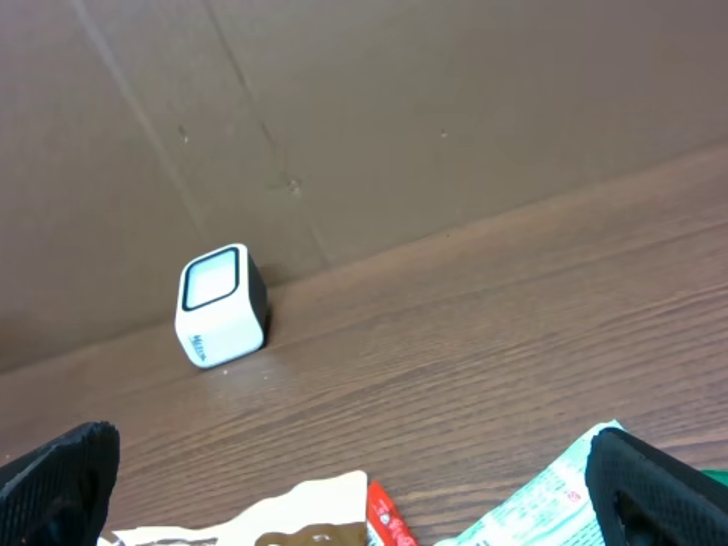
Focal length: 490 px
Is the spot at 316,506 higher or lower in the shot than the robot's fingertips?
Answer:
lower
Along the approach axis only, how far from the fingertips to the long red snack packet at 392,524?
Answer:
119 mm
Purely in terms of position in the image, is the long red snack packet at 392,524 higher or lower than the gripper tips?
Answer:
lower
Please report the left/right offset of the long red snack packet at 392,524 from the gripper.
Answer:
20 mm right
